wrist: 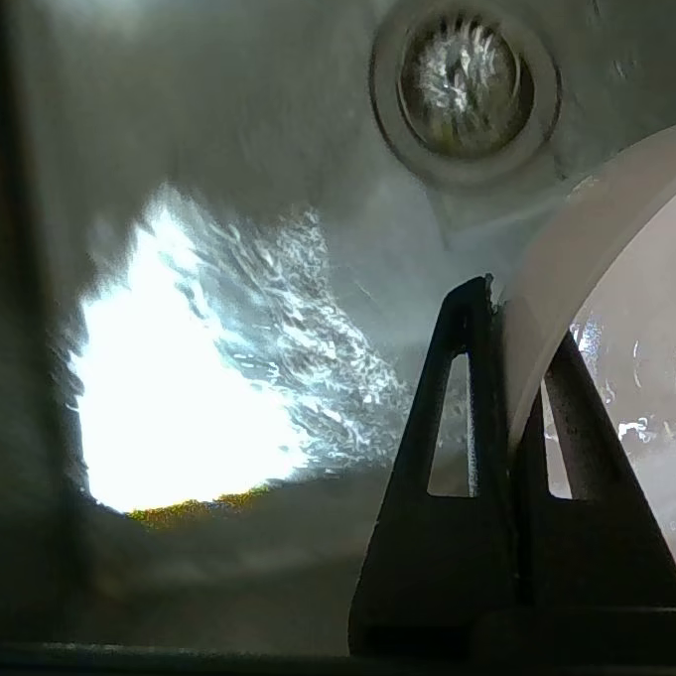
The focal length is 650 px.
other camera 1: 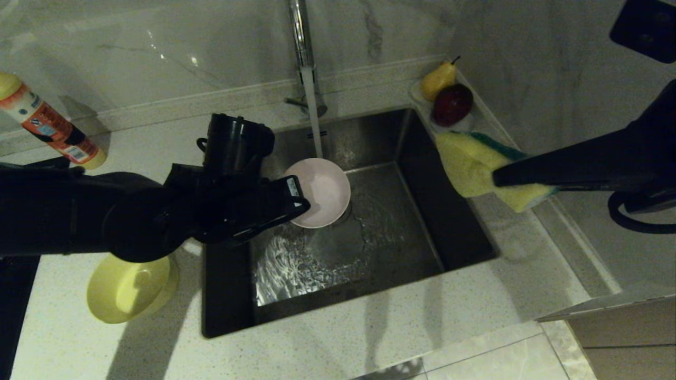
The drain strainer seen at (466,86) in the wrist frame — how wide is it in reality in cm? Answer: 11
